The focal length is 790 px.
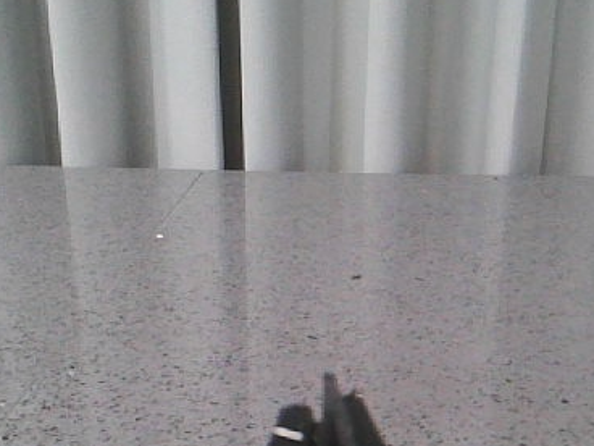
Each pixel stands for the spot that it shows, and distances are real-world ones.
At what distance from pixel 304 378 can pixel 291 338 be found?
4.2 cm

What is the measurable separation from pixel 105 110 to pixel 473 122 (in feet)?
1.156

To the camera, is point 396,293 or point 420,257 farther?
point 420,257

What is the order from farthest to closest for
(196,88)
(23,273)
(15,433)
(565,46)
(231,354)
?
(196,88), (565,46), (23,273), (231,354), (15,433)

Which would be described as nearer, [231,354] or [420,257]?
[231,354]

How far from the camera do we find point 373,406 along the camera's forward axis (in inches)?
13.36

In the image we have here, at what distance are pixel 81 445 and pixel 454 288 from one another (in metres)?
0.239

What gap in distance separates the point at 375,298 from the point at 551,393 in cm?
12.5

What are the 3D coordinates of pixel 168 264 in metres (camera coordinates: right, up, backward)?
(-0.081, -0.026, -0.505)

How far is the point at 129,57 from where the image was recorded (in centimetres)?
77.8

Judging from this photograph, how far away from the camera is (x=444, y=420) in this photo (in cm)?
32.8

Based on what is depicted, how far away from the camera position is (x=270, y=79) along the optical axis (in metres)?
0.734

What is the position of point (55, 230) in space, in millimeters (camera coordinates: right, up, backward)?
(-172, -5, -570)

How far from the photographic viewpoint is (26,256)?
0.519 meters

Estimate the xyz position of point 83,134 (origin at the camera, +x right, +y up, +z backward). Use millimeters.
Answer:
(-207, 85, -777)

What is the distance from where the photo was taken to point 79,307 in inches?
17.31

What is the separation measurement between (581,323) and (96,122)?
1.713ft

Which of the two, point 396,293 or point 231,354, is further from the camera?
point 396,293

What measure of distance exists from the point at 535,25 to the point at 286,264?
346 mm

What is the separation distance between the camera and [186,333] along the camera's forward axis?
40.8 cm

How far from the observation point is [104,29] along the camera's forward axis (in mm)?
762

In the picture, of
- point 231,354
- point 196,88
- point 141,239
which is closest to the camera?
point 231,354

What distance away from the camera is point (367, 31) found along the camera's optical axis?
2.335 ft
